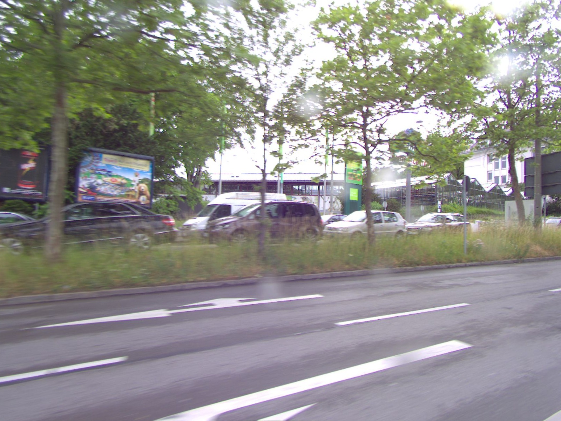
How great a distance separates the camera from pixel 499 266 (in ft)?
37.6

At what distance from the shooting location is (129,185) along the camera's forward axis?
62.3 ft

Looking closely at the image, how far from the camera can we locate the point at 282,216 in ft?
35.7

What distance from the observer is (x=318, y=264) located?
31.7 feet

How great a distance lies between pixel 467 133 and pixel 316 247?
11749 millimetres

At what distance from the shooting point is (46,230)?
8.24 metres

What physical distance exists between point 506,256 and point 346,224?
20.3ft

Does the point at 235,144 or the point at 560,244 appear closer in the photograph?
the point at 235,144

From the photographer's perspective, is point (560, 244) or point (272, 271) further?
point (560, 244)

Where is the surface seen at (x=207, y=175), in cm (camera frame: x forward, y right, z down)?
(4093, -870, -400)

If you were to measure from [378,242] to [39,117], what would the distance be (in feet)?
34.4

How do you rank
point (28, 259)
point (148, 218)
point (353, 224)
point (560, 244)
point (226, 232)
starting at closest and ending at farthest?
point (28, 259), point (148, 218), point (226, 232), point (353, 224), point (560, 244)

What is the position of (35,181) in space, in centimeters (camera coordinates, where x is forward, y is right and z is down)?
(1659, -1187, -133)

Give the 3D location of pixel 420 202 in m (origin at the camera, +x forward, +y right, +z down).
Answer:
(44.83, 18.11, -1.00)

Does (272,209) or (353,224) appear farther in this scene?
(353,224)

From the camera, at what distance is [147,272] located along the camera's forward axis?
25.5 ft

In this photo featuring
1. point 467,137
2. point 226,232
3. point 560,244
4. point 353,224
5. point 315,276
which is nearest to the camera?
point 315,276

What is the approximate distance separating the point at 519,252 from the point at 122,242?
1450cm

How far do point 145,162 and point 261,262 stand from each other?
1322cm

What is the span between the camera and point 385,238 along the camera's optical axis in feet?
39.8

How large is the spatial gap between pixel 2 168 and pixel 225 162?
531 inches

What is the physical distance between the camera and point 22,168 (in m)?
16.3

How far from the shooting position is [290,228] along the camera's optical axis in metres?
10.8
